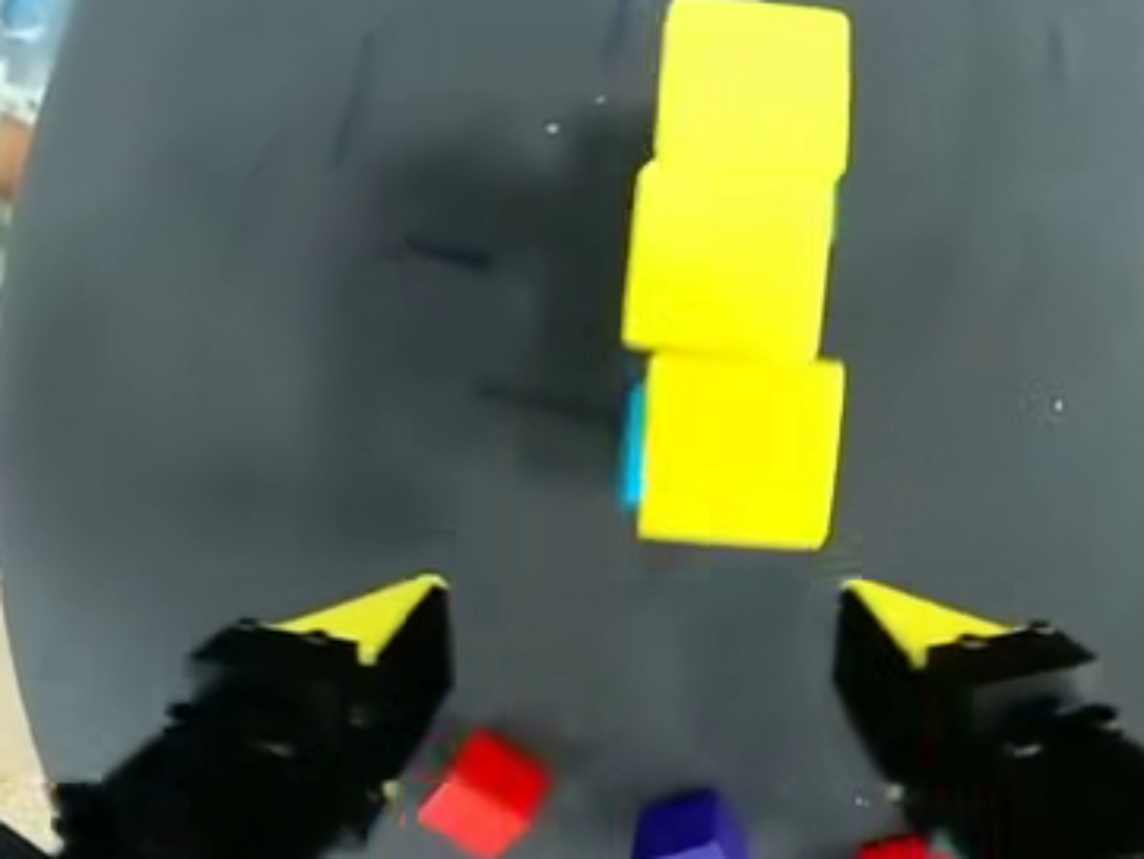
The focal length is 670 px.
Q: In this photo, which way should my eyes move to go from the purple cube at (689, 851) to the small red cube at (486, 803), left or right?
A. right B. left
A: B
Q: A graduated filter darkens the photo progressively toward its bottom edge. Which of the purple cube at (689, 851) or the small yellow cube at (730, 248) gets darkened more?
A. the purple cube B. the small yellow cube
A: A
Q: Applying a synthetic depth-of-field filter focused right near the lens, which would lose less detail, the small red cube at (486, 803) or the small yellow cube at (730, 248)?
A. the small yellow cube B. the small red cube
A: A
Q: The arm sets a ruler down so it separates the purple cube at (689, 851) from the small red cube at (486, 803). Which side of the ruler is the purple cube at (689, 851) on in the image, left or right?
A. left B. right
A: B
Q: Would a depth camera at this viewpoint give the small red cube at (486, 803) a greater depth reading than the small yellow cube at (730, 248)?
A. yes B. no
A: A
